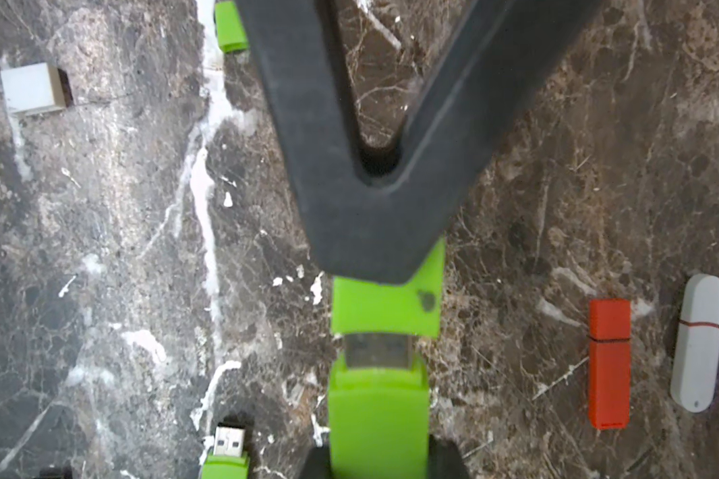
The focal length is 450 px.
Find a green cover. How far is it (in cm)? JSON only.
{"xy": [388, 301], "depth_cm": 7.6}
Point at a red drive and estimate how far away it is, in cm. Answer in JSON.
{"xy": [609, 363], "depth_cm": 20.6}
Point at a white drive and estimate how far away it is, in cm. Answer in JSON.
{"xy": [698, 343], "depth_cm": 21.1}
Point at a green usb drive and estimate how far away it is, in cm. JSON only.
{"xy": [379, 438], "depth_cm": 8.4}
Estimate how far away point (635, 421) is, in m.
0.218
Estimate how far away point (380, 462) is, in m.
0.086
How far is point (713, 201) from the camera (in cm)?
21.8
